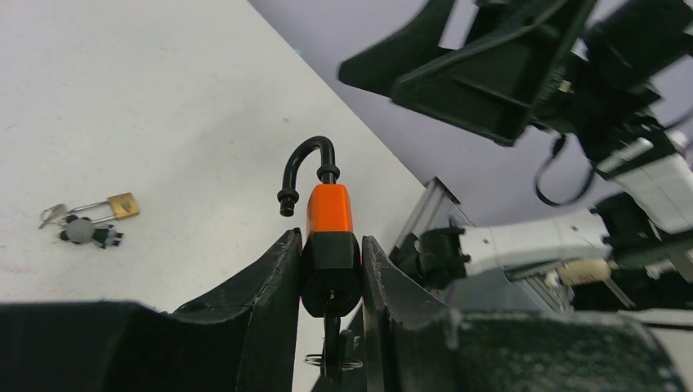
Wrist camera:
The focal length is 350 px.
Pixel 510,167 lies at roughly 76.5 cm from the camera.
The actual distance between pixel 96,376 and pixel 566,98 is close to 31.5 cm.
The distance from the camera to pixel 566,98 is 26.4 cm.
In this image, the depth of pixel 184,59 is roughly 61.0 cm.
